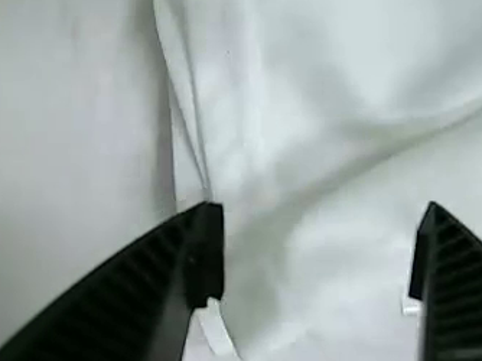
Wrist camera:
Is the white shirt at (400, 72) nearer than 30cm to the camera or not?
1: No
2: Yes
2
whats closer to the camera the spot at pixel (217, 274) or the spot at pixel (117, 233)
1: the spot at pixel (117, 233)
2: the spot at pixel (217, 274)
2
please estimate depth for the spot at pixel (397, 234)
1: 14.1cm
2: 21.9cm
2
How far away does the spot at pixel (280, 93) sit from the point where this was shot?
1: 11.4cm
2: 20.5cm
2
Is the camera more than 20cm away from the spot at pixel (146, 266)?
1: No
2: Yes
1
